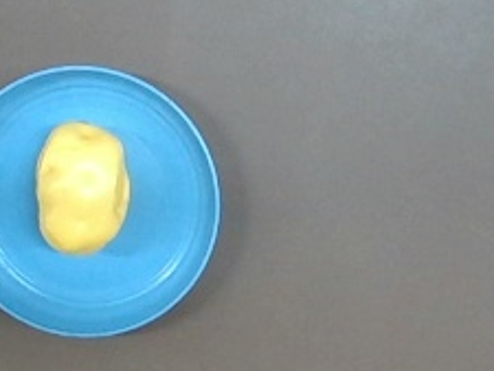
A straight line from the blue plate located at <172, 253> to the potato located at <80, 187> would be 9.2 cm long.
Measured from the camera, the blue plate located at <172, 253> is 63.2 cm away.
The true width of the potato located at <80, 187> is 6.4 cm.
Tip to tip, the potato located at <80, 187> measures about 9.1 cm.
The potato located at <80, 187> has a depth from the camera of 57.9 cm.
